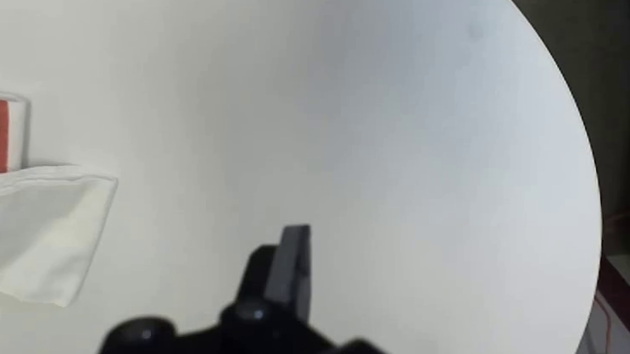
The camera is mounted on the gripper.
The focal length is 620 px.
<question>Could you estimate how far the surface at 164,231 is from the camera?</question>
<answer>588 mm</answer>
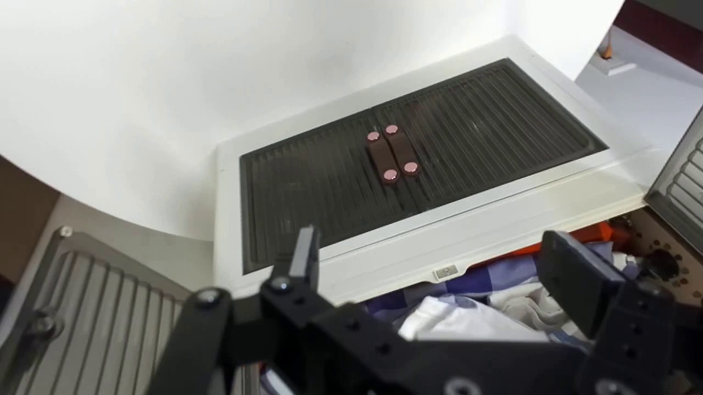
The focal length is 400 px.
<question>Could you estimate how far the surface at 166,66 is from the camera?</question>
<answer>488 mm</answer>
